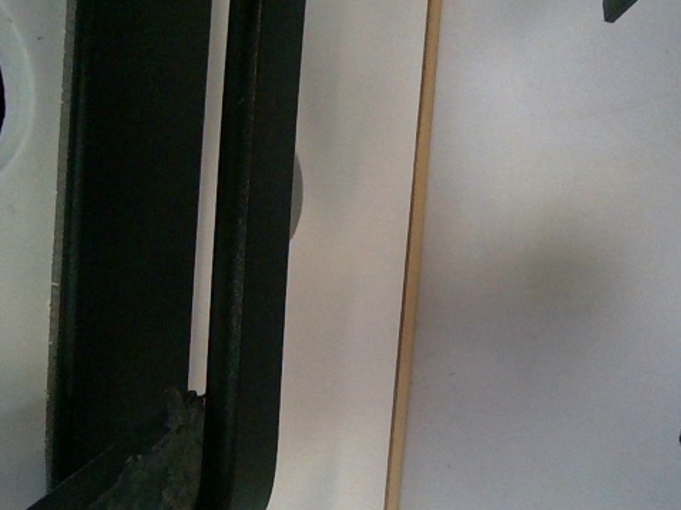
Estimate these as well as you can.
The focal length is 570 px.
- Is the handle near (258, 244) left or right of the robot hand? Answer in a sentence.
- To grasp the handle near (258, 244), the jaws have to slide left.
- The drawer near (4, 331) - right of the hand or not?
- No.
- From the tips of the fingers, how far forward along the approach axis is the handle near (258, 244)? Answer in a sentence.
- The remaining forward travel before the fingers are even with the handle near (258, 244) is 0.5 cm.
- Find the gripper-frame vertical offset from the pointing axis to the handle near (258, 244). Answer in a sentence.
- The up/down move of the end effector in its own frame that lines it up with the handle near (258, 244) is 3.0 cm up.
